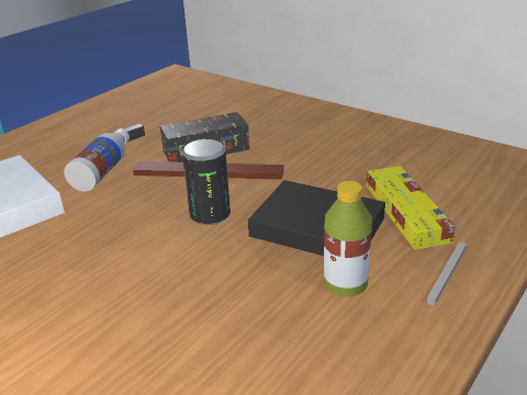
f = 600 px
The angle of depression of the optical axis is 32°.
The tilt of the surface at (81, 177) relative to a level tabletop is 90°.
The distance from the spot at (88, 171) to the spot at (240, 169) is 263 mm.
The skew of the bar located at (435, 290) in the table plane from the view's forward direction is 33°.
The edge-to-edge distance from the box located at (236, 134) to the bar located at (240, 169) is 7 mm.
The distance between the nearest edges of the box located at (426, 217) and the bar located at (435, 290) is 13 mm.
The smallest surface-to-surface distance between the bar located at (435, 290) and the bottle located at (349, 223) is 81 mm.
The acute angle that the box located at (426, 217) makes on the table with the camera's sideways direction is 77°.
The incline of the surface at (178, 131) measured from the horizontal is 1°.
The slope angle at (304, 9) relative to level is 90°.
